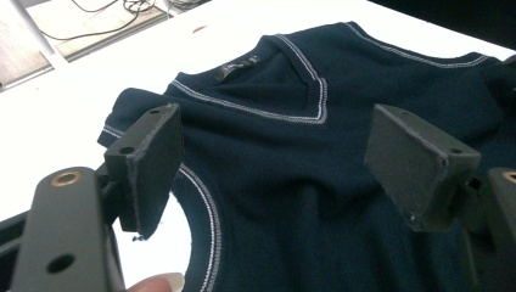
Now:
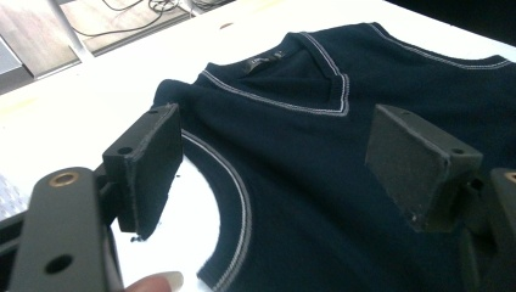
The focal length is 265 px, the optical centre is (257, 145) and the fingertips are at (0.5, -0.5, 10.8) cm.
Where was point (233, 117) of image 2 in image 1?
[205, 129]
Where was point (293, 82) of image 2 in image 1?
[269, 88]
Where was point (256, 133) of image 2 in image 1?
[229, 144]
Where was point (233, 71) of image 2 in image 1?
[205, 79]
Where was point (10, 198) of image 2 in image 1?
out of view
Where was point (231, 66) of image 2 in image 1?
[203, 74]
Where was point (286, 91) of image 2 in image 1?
[262, 98]
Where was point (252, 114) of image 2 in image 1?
[226, 125]
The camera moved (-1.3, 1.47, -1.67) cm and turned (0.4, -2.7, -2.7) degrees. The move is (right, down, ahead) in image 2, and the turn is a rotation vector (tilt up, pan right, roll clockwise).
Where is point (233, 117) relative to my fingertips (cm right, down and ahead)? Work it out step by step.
In image 1: (205, 129)
Lens distortion: small
Corrected for the turn = (205, 129) rotated by (-0.4, 2.7, 2.7) degrees = (219, 129)
Disparity in x = 219 - 233 = -14 px
Pixels from centre = 219 - 257 = -38 px
Depth = (focal length × move right - pixels from centre × move ahead) / disparity = (265 × (-1.3) - (-38) × (-1.67)) / (-14) = (-344.5 - 63.46) / (-14) = -407.96 / (-14) = 29.1 cm
Right of the camera = (x - centre x) × depth / focal length = (233 - 257) × 29.1 / 265 = -2.6 cm
Down from the camera = (y - centre y) × depth / focal length = (117 - 145) × 29.1 / 265 = -3.1 cm
From the fingertips = (right, down, depth) - fingertips = (-2.6, -3.1, 29.1) - (0.5, -0.5, 10.8) = (-3.1, -2.6, 18.3) cm
Would the fingertips close on that exact spot? no
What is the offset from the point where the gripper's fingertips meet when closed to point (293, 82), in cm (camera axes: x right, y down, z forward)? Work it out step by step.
In image 1: (269, 88)
Lens distortion: small
Corrected for the turn = (269, 88) rotated by (-0.4, 2.7, 2.7) degrees = (284, 91)
Disparity in x = 284 - 293 = -9 px, too small to triangulate
Depth by eye ≈ 32.2 cm
Right of the camera = (x - centre x) × depth / focal length = (293 - 257) × 32.2 / 265 = 4.4 cm
Down from the camera = (y - centre y) × depth / focal length = (82 - 145) × 32.2 / 265 = -7.7 cm
From the fingertips = (right, down, depth) - fingertips = (4.4, -7.7, 32.2) - (0.5, -0.5, 10.8) = (3.9, -7.2, 21.4) cm
Would the fingertips close on that exact spot? no
